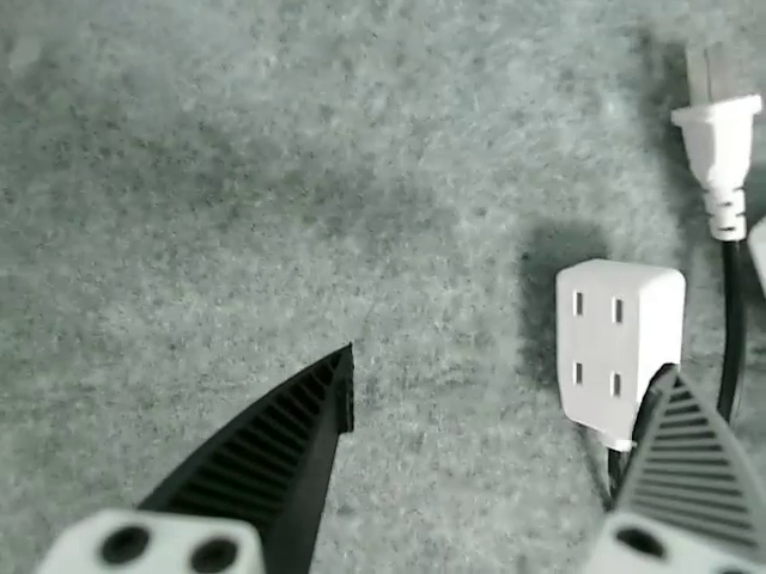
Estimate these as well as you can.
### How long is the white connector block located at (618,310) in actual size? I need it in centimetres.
approx. 6.0 cm

